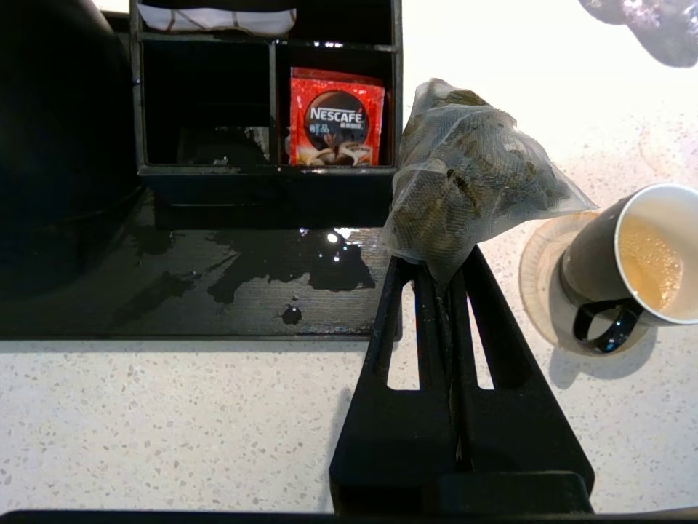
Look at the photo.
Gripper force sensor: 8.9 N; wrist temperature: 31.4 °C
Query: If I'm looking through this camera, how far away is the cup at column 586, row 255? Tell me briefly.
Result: Maybe 0.312 m.
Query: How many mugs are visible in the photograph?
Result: One mug
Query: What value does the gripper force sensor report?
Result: 8.9 N
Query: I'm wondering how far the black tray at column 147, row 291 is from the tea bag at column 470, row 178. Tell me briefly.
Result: Estimated: 0.293 m.
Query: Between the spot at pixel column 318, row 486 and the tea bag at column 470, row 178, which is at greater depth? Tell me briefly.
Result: It would be the spot at pixel column 318, row 486.
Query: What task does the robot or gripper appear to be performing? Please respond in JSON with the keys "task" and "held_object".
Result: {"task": "removing a used bag from a drink", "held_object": "wet mesh tea bag"}
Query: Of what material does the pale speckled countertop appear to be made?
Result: Speckled stone or composite
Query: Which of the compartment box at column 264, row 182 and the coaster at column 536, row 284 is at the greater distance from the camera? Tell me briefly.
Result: The coaster sits farther back.
